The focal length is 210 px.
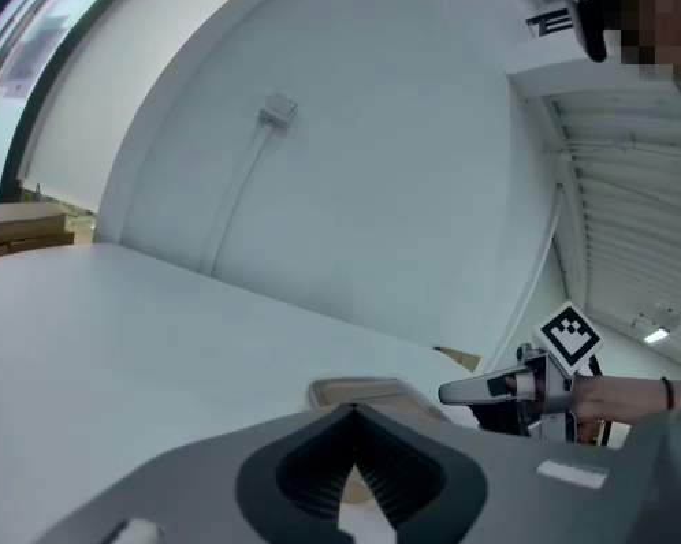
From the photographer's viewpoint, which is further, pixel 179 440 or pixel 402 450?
pixel 179 440

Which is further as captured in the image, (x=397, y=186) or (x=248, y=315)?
(x=397, y=186)

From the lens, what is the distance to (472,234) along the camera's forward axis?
910mm

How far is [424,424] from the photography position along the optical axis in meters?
0.069

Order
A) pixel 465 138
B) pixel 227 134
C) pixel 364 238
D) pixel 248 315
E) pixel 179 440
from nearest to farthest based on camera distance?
1. pixel 179 440
2. pixel 248 315
3. pixel 227 134
4. pixel 364 238
5. pixel 465 138

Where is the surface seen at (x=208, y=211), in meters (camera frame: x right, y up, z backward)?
(-0.362, 0.176, -0.521)

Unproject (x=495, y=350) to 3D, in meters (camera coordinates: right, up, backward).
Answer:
(1.249, -0.601, -1.322)

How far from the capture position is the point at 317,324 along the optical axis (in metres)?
0.532

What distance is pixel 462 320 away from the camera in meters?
1.029

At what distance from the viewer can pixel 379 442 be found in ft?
0.220

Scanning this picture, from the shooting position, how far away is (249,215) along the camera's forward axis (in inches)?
22.30

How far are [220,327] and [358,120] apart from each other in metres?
0.712

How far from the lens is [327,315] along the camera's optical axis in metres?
0.713

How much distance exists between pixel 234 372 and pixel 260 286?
0.371 meters

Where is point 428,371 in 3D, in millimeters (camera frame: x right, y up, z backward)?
(257, -285, -524)

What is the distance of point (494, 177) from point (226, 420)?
4.486 feet

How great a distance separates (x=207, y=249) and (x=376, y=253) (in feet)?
1.783

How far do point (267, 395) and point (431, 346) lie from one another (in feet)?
3.098

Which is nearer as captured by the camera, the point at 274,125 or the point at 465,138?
the point at 274,125

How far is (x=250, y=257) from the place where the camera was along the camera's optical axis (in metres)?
0.589

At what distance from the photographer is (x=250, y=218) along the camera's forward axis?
0.569 metres

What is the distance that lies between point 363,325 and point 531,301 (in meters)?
2.524

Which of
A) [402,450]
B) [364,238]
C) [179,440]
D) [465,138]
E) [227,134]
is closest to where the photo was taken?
[402,450]
